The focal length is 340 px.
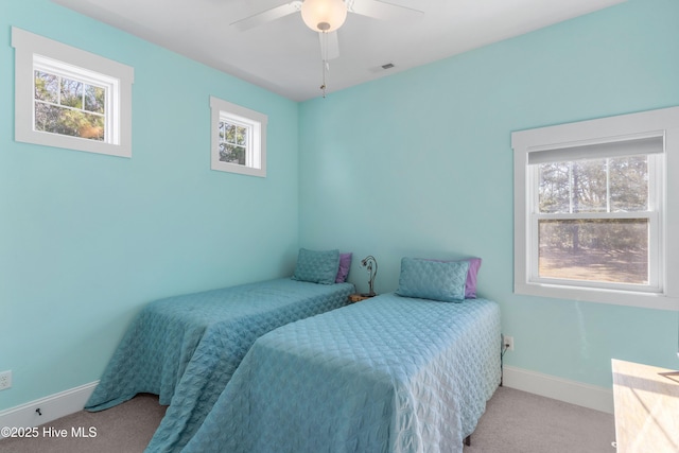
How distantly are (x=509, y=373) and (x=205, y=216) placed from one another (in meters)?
3.01

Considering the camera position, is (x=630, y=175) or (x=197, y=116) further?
(x=197, y=116)

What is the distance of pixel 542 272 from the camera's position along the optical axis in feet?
9.07

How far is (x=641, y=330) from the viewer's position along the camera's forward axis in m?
2.30

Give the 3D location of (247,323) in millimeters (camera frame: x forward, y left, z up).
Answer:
(2430, 651, -685)

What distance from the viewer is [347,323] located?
2.15m

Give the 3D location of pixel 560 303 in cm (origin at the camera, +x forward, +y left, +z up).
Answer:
(259, -168, -59)

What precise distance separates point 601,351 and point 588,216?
38.1 inches

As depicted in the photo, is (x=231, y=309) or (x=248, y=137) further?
(x=248, y=137)

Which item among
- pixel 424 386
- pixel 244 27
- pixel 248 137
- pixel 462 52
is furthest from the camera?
pixel 248 137

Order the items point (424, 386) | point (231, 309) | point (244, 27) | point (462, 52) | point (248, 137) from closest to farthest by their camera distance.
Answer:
point (424, 386) → point (244, 27) → point (231, 309) → point (462, 52) → point (248, 137)

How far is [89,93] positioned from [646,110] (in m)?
3.97

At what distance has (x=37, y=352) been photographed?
7.50ft

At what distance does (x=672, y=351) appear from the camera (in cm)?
219

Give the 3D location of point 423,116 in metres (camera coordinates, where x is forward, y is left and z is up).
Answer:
(3.28, -0.81, 1.06)

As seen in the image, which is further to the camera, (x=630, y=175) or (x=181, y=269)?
(x=181, y=269)

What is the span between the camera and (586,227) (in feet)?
8.54

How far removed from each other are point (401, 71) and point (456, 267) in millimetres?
2001

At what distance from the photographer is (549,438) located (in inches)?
82.7

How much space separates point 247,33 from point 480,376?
120 inches

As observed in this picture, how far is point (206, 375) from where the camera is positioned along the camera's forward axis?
2123mm

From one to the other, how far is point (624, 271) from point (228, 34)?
3.46m

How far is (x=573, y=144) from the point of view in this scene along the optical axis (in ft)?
8.33
